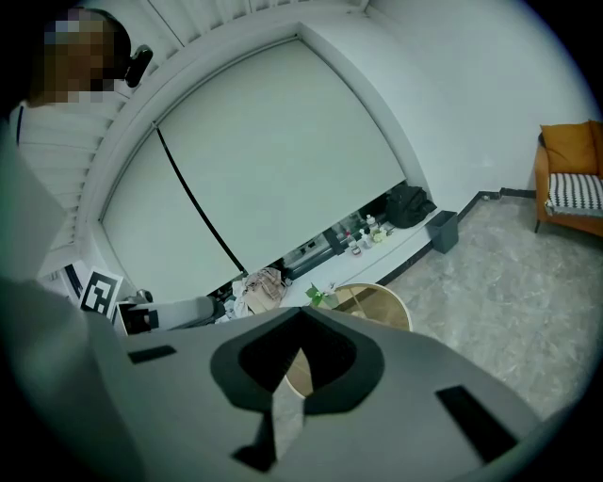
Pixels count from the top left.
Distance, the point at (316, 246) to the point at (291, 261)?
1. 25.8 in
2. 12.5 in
2. 12.5 in
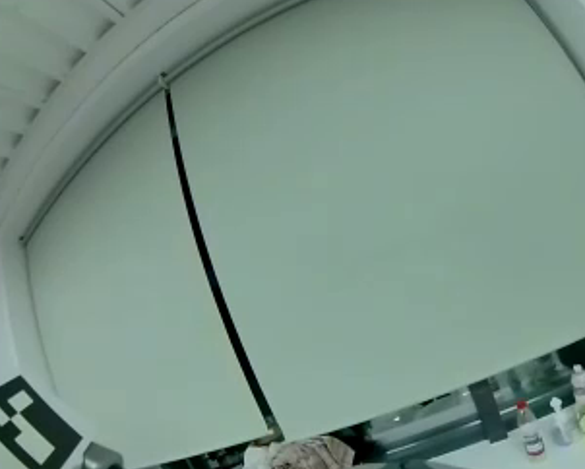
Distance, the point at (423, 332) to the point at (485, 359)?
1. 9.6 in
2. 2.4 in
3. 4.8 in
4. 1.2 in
1. 9.6 in
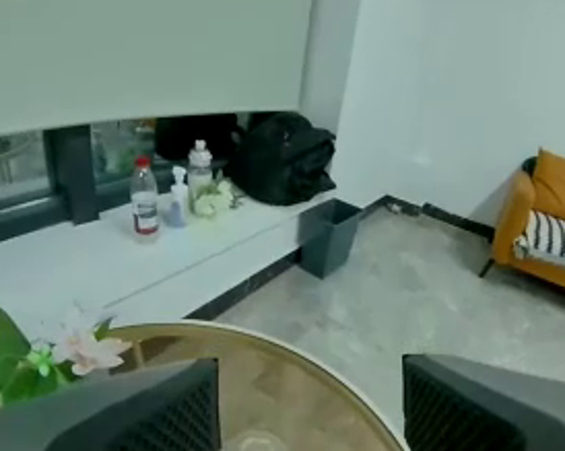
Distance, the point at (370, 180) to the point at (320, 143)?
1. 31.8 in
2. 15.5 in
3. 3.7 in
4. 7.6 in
1. 31.8 in
